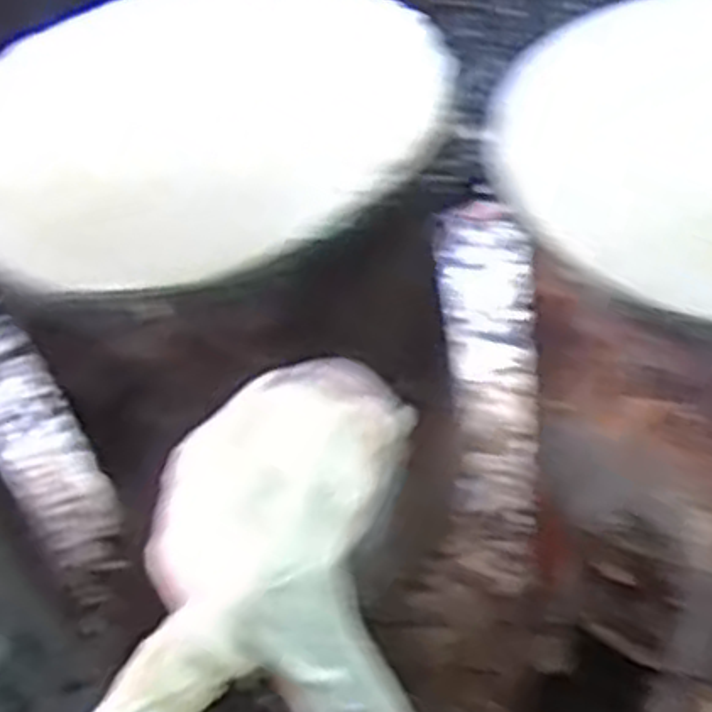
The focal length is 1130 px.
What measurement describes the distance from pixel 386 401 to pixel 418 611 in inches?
31.62

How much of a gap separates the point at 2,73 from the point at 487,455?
0.57 metres

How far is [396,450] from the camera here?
1.189 feet

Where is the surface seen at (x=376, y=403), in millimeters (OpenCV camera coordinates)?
(7, 15, 366)

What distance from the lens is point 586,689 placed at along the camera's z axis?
125.6cm

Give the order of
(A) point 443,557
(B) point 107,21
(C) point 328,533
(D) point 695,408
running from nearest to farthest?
(C) point 328,533 < (D) point 695,408 < (B) point 107,21 < (A) point 443,557

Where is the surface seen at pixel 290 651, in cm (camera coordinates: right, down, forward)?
(-1.8, 8.4, 32.7)

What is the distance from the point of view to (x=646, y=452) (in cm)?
81.3

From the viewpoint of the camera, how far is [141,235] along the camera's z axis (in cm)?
82.3

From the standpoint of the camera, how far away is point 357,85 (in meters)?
0.87

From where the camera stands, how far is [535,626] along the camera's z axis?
1.16m

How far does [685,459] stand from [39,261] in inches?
18.48

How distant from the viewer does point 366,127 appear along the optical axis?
86.5 centimetres

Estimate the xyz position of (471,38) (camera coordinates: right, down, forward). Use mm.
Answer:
(188, -521, 1822)

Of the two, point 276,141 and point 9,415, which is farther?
point 9,415

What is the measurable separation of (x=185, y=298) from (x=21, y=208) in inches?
6.91

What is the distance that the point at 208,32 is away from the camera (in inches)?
35.99

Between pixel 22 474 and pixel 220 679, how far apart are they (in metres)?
0.91

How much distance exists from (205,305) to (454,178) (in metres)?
0.25

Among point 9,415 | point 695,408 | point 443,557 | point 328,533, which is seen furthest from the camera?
point 9,415

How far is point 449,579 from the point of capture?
1.13 metres

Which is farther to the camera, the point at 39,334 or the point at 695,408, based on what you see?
the point at 39,334

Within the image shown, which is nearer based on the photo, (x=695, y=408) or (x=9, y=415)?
(x=695, y=408)
